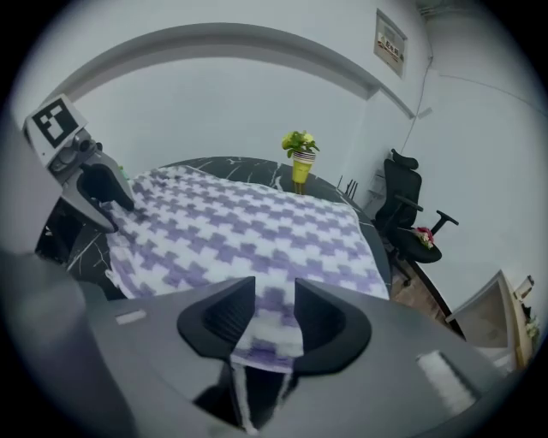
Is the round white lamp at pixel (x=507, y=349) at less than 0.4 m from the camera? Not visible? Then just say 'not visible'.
not visible
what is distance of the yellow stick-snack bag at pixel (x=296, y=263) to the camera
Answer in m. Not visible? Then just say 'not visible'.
not visible
Which one's nearer, the spot at (x=218, y=264) or the spot at (x=232, y=136)?
The spot at (x=218, y=264).
Give the pixel coordinates of the towel. Not visible? Then just say 'not visible'.
(x=240, y=230)
